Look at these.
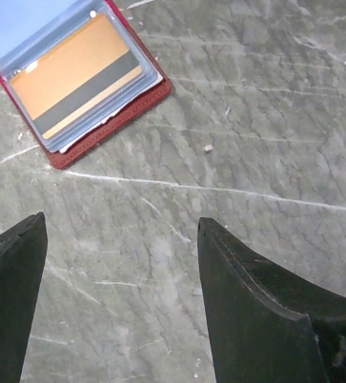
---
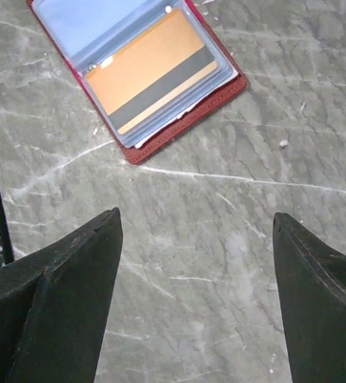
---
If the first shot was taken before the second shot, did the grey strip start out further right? no
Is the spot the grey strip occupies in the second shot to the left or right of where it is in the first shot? right
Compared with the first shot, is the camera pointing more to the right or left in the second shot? left
